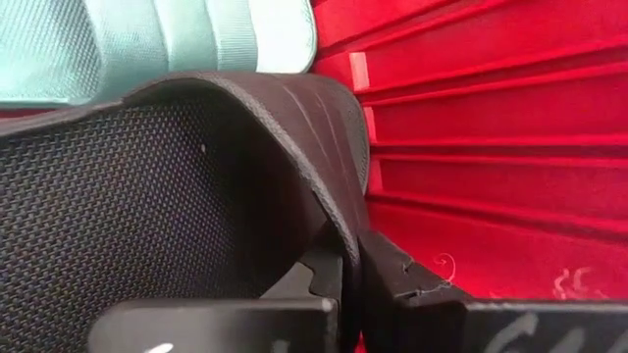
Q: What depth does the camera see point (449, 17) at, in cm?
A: 13.7 centimetres
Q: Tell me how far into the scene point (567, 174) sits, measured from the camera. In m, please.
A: 0.122 metres
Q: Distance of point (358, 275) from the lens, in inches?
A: 3.1 inches
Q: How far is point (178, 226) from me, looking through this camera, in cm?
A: 12.2 centimetres
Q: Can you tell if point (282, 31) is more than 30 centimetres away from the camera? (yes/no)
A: no
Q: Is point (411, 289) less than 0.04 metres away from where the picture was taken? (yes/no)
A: no
